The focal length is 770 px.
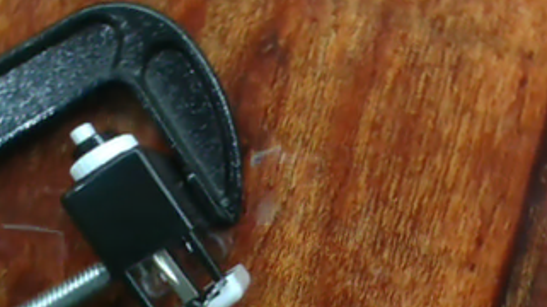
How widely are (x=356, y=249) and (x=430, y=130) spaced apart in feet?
0.248

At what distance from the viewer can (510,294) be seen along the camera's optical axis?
1.324 ft

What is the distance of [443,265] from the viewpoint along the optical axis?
407 mm

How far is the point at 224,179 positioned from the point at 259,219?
3.3 cm

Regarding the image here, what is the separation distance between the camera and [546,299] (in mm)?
402

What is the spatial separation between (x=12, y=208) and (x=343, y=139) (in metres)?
0.181

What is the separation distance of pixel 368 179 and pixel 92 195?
0.149 meters

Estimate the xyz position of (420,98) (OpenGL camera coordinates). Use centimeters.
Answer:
(7.9, 3.0, -41.2)

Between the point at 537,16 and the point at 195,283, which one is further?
the point at 537,16

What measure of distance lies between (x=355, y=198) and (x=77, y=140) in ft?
0.480

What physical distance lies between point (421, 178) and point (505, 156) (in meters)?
0.046

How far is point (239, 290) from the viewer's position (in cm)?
33.2

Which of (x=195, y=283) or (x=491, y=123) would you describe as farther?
(x=491, y=123)

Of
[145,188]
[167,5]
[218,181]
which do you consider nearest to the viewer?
[145,188]

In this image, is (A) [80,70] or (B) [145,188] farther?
(A) [80,70]

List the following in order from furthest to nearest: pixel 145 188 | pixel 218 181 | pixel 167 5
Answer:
pixel 167 5 > pixel 218 181 > pixel 145 188

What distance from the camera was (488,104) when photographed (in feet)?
1.345

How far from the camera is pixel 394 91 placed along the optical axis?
0.414m

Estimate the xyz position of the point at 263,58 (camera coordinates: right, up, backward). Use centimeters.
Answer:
(-0.5, 5.1, -42.0)

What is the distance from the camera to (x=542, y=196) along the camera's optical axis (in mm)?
405

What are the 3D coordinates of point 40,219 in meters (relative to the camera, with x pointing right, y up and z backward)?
(-0.124, -0.035, -0.421)

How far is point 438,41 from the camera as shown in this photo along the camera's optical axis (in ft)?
1.359

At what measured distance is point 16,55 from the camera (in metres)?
0.417
